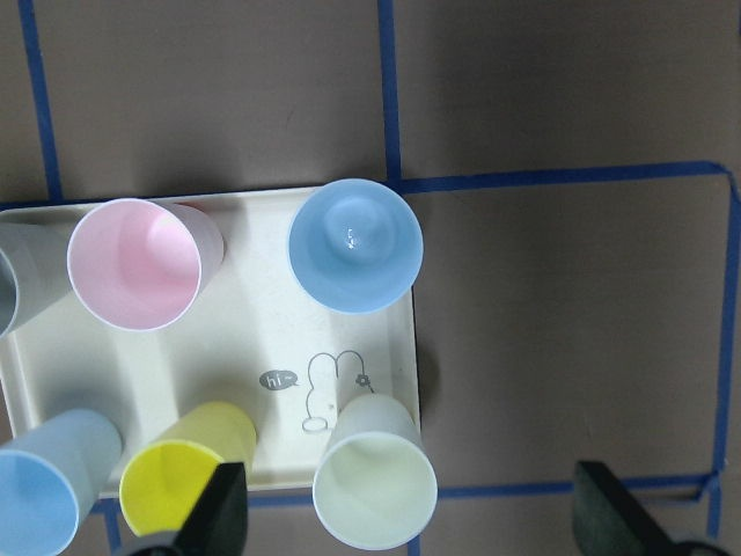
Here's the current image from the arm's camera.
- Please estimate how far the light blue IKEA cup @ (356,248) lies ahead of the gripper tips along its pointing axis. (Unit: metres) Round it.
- Roughly 0.23 metres.
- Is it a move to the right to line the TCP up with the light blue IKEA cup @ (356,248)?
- No.
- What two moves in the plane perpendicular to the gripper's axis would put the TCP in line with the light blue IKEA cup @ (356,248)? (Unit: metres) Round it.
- Left by 0.03 metres, up by 0.05 metres.
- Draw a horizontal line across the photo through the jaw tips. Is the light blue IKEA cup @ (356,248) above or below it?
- Above.
